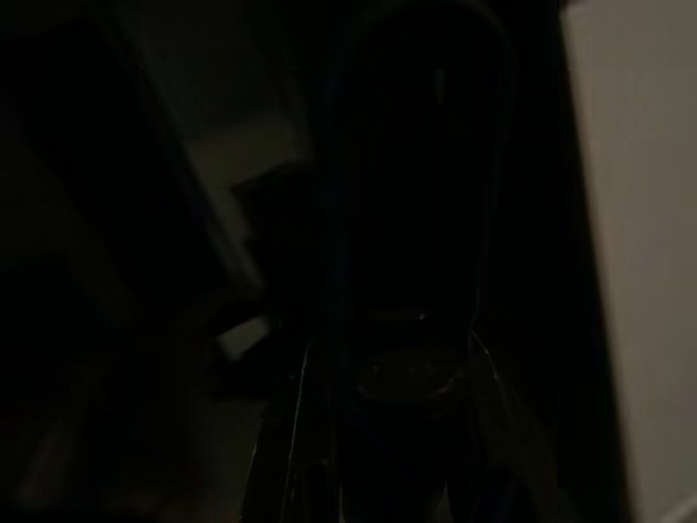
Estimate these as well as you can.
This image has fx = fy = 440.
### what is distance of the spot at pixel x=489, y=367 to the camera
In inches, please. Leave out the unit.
2.8

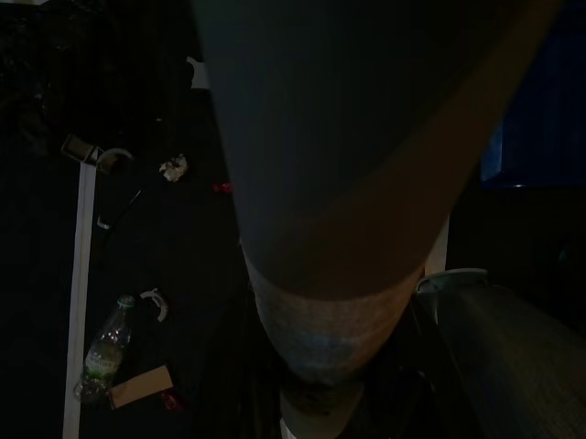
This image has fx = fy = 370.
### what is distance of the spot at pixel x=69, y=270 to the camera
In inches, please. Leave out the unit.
26.2

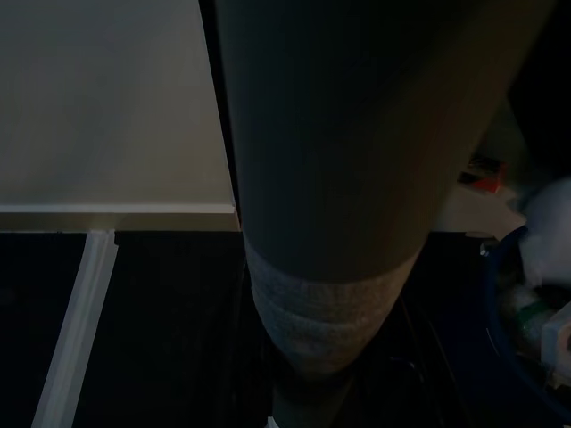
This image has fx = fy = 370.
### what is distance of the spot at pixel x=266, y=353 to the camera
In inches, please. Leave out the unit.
2.5

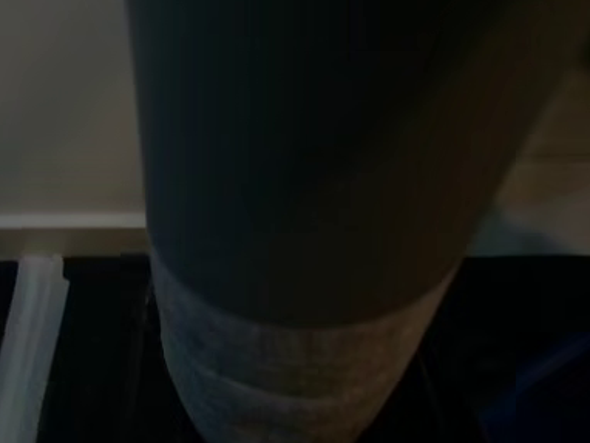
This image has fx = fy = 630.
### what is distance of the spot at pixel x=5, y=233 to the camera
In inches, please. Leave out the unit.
30.3

